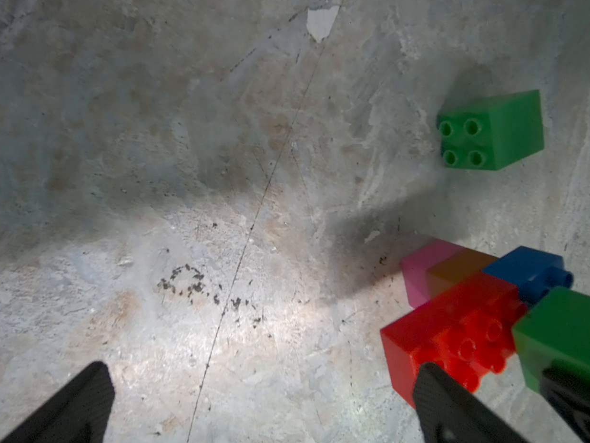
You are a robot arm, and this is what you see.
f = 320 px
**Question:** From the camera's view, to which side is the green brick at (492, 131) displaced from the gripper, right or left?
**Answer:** right

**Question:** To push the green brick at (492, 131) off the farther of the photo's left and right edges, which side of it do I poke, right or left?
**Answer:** right

